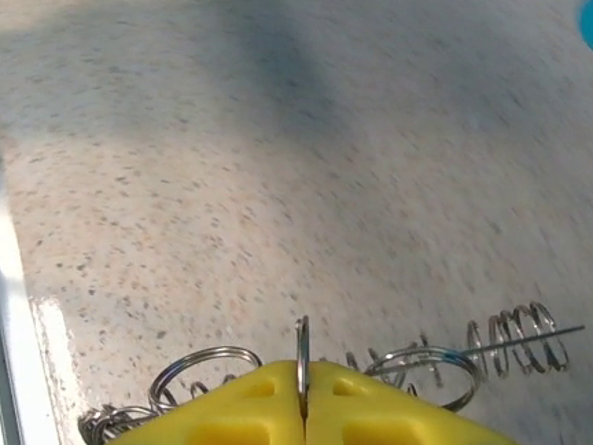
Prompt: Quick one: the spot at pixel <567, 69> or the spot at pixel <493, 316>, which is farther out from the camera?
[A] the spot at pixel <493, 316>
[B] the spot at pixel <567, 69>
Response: B

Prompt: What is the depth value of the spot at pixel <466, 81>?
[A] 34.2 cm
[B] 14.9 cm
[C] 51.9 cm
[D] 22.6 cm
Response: A

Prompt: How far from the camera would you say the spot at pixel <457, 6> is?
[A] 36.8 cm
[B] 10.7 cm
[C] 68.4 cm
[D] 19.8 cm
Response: A

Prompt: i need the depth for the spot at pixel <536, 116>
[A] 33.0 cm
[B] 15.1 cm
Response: A

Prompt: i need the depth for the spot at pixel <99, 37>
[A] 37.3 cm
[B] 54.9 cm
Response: A

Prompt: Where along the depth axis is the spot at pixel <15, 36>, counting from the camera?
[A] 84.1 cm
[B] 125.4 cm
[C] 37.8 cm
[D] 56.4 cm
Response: C

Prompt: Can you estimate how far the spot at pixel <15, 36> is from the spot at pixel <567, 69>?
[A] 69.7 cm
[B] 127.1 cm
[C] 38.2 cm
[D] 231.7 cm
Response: C

